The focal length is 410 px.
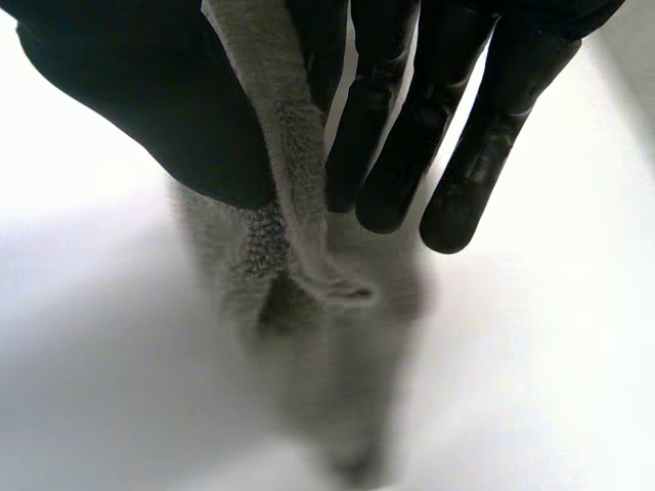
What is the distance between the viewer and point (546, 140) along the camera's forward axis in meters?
0.400

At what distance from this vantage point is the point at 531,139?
39.1 cm

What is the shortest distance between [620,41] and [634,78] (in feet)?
0.179

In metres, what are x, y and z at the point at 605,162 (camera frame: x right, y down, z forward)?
(0.306, -0.087, 0.435)

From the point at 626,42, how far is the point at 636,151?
193 mm

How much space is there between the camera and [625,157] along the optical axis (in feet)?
1.497

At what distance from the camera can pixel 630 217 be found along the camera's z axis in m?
0.421

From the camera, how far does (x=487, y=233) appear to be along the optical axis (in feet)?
1.139

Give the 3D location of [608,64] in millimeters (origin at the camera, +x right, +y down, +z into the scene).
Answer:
(367, -229, 515)

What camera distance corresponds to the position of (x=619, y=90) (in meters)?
0.505

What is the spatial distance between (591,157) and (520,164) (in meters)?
0.116

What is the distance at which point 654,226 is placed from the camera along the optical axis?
0.432 m

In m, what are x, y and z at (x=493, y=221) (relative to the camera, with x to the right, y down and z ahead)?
(0.148, -0.018, 0.351)

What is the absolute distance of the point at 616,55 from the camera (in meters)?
0.561

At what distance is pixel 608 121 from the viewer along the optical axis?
0.467m
